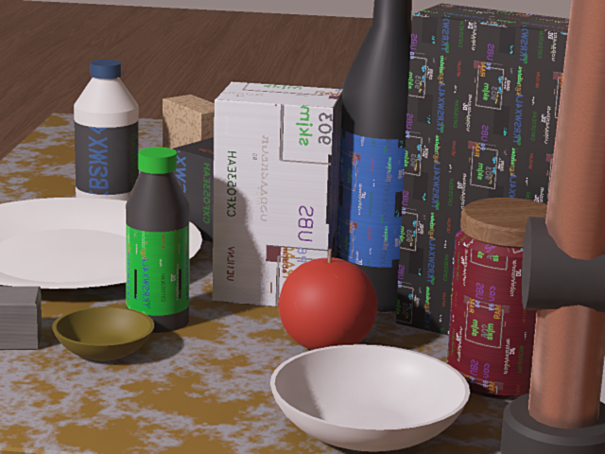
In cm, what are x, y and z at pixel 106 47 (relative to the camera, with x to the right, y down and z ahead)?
(-67.6, -61.8, 513.1)

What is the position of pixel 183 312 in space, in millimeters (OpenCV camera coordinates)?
(-96, 69, 1201)

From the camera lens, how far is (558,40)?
3.585ft

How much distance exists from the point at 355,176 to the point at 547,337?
12.00 inches

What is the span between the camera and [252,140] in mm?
1209

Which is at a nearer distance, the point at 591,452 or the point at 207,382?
the point at 591,452

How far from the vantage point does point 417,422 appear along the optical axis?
1046mm

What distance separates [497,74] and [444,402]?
0.834ft

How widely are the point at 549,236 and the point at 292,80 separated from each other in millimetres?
3843

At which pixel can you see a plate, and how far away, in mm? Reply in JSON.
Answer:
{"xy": [66, 242], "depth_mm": 1377}

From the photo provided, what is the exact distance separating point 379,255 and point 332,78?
3.604 meters

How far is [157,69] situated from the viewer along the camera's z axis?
4.842 m

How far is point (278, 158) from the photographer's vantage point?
121.1 centimetres

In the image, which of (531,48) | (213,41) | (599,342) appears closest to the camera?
(599,342)

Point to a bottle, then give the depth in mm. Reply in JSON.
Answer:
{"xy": [158, 242], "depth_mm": 1168}

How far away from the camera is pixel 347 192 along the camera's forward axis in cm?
123.2

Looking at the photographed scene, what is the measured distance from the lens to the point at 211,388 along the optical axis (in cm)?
109.8

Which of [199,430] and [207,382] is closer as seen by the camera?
[199,430]

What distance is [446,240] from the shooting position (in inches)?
46.53
